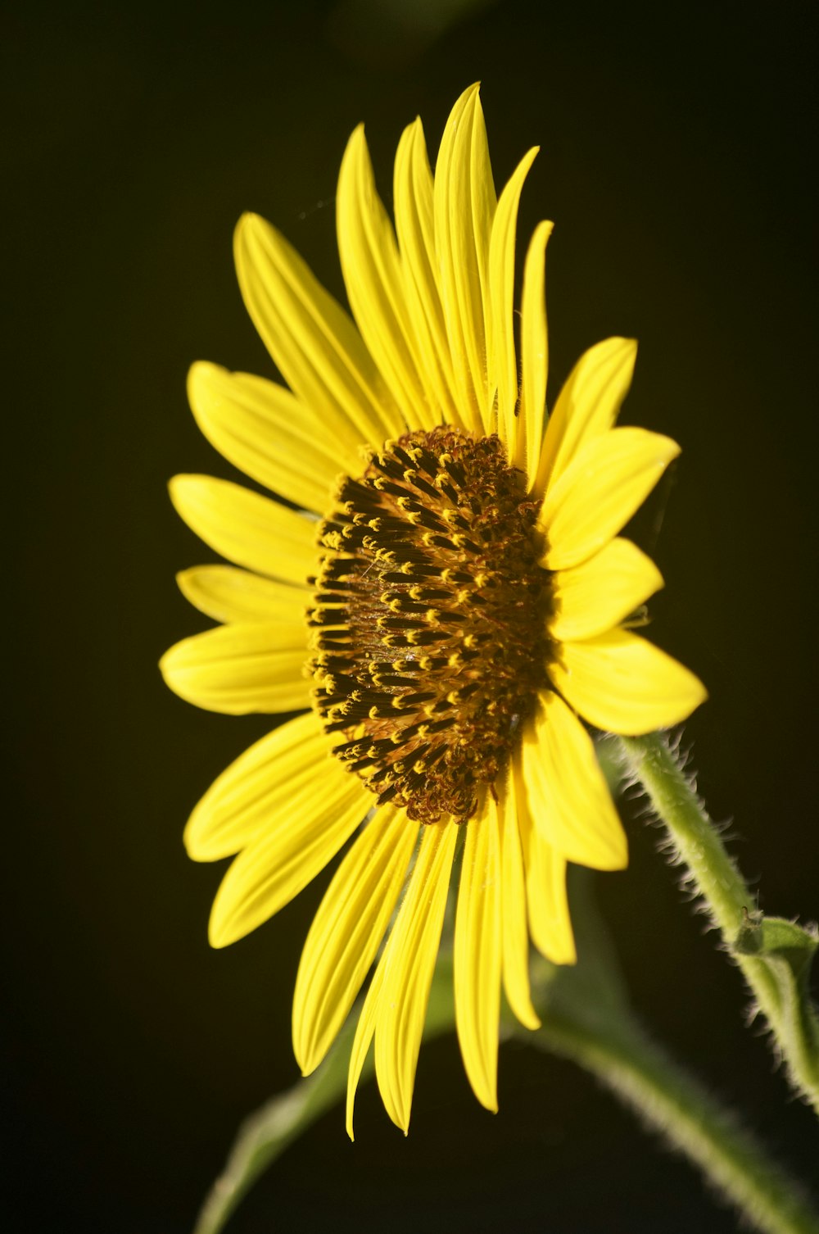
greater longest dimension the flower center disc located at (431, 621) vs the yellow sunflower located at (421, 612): The yellow sunflower
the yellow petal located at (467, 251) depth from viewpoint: 144 mm
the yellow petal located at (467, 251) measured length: 29 mm
